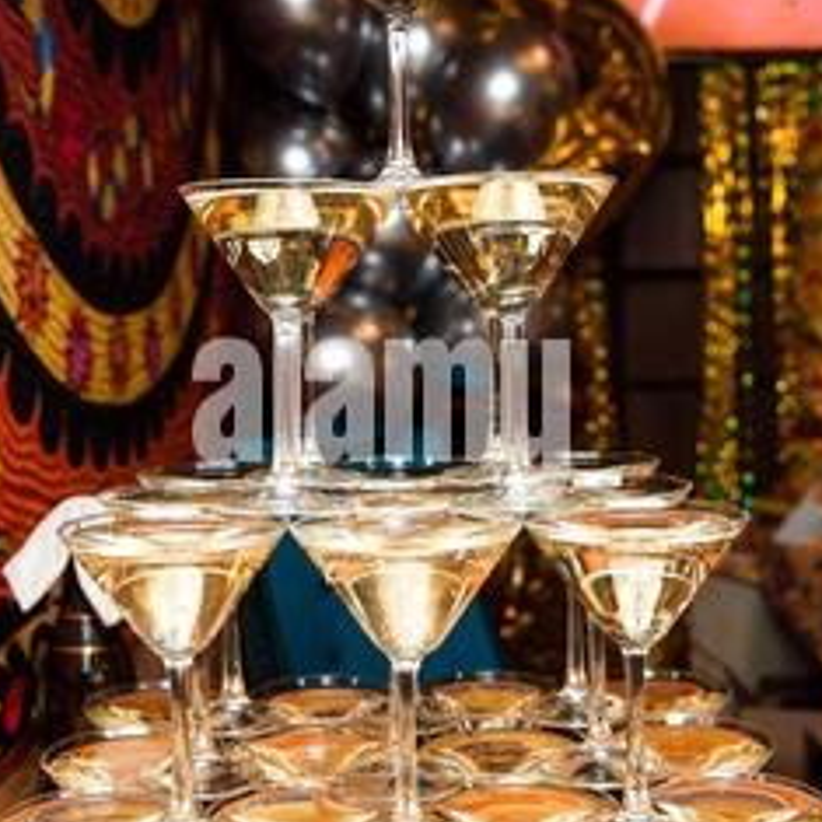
[INFO] sensor-to-wine bottle near [78, 662] distance: 1.60 m
[INFO] d(the black balloon near [292, 8], the wine bottle near [78, 662]): 0.92 m
[INFO] the black balloon near [292, 8] camera distance: 2.34 m
